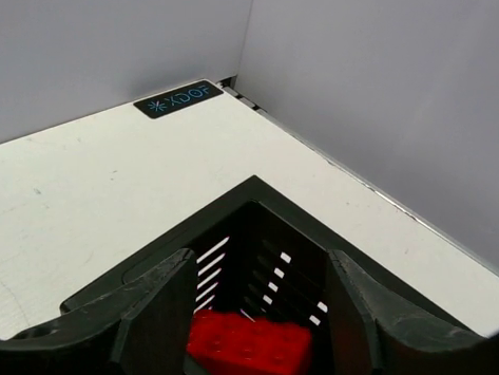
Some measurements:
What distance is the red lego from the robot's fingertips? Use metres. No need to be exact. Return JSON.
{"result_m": 0.05}
